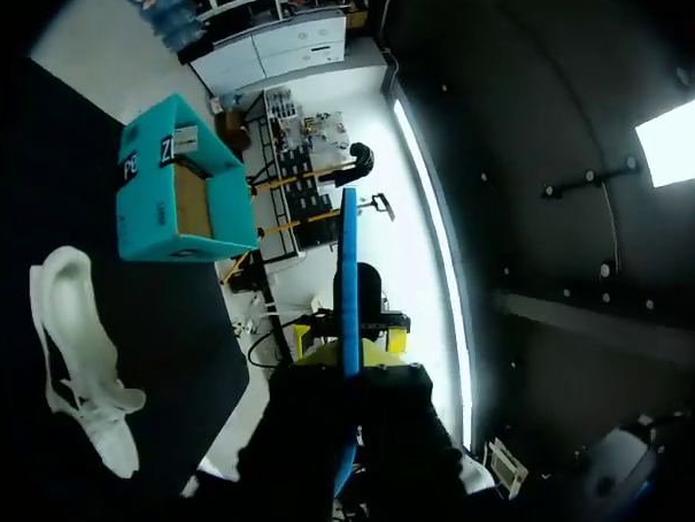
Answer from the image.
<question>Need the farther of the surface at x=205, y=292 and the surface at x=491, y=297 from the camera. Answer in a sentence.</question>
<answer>From the camera's viewpoint, the farther of the surface at x=205, y=292 and the surface at x=491, y=297 is the surface at x=491, y=297.</answer>
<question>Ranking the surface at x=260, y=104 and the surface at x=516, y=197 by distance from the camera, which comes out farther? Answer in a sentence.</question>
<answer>Seen from the camera, of the surface at x=260, y=104 and the surface at x=516, y=197 the further one is the surface at x=260, y=104.</answer>
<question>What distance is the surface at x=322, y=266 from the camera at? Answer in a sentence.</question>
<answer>The surface at x=322, y=266 has a depth from the camera of 319 centimetres.</answer>
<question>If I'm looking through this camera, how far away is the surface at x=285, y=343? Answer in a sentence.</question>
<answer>The depth of the surface at x=285, y=343 is 331 centimetres.</answer>
